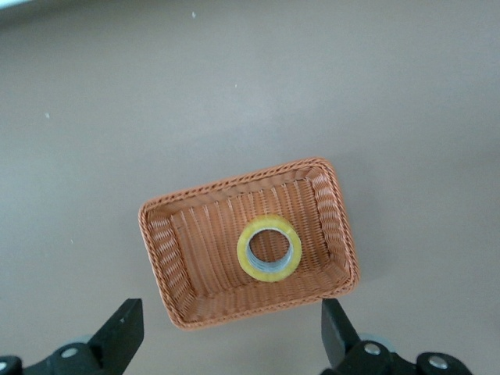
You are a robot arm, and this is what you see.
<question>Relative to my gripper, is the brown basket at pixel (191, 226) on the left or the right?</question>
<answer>My answer: left.</answer>
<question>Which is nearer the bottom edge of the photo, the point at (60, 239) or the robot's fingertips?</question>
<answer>The robot's fingertips are closer to the bottom edge than the point at (60, 239).</answer>
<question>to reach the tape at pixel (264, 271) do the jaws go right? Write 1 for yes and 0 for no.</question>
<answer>1</answer>
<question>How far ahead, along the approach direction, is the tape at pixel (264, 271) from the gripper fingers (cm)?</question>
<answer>About 36.0 cm, forward only.</answer>
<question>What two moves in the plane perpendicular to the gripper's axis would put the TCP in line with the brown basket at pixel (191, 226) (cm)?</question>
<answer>It's 10.6 cm left and 4.2 cm down in the gripper's frame.</answer>
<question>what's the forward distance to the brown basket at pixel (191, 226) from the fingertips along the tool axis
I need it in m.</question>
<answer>0.410 m along the approach axis.</answer>
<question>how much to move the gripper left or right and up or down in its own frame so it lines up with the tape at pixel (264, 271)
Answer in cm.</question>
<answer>Aligning the claw with the tape at pixel (264, 271) in the end effector's frame takes 3.1 cm right and 11.1 cm down.</answer>
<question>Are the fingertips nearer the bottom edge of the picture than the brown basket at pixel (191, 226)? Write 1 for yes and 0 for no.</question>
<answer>1.</answer>
